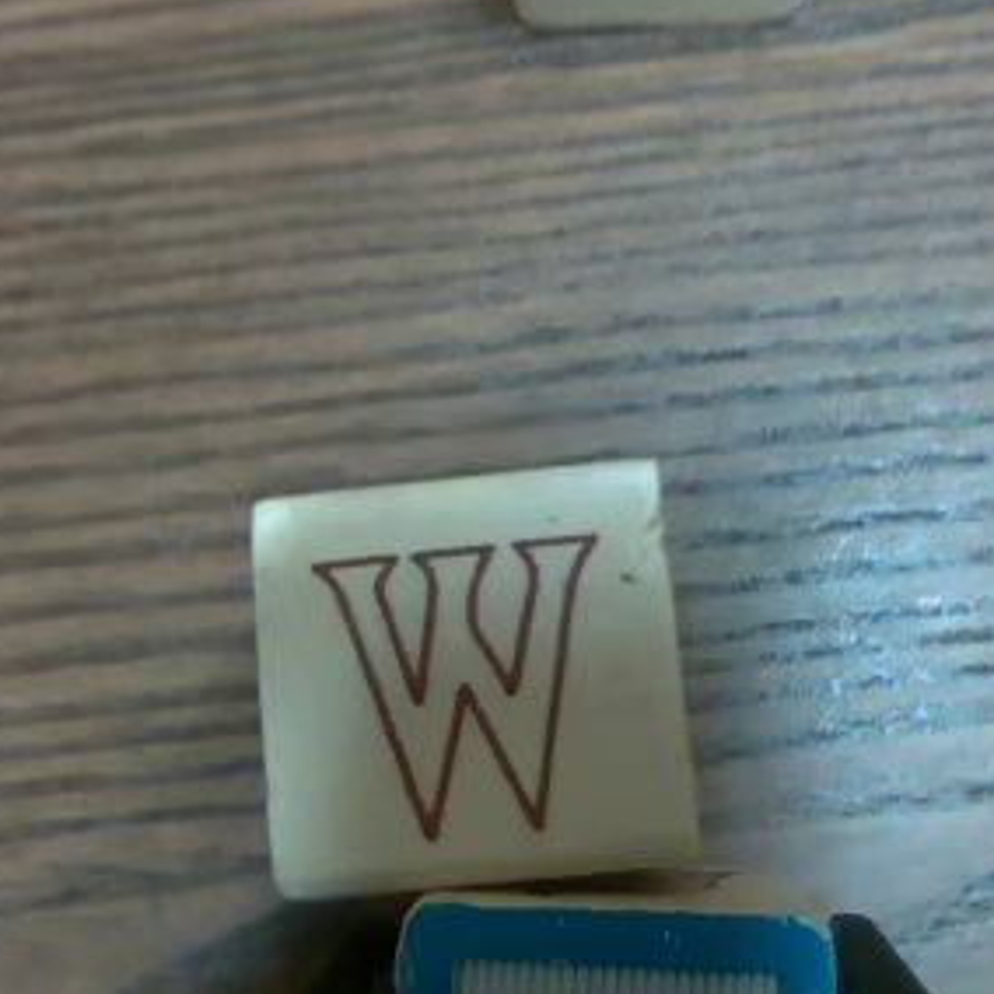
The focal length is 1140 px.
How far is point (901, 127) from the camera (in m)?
0.117
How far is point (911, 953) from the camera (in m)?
0.105
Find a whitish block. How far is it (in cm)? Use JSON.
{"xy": [470, 687], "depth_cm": 8.1}
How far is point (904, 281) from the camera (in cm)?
11.5
